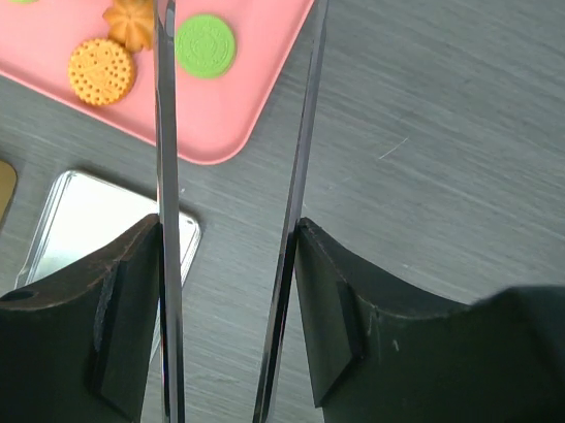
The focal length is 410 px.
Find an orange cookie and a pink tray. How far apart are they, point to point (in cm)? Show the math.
Orange cookie: pixel (101, 66), depth ≈ 28.8 cm
Pink tray: pixel (23, 41), depth ≈ 29.5 cm
Offset in the image plane ≈ 6.4 cm
Depth offset = 29.5 - 28.8 = 0.7 cm
Distance = sqrt(offset in the image plane^2 + depth offset^2) = sqrt(6.4^2 + 0.7^2) = 6.4 cm
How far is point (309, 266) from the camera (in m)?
0.11
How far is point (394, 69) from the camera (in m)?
0.30
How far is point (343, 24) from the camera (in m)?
0.29
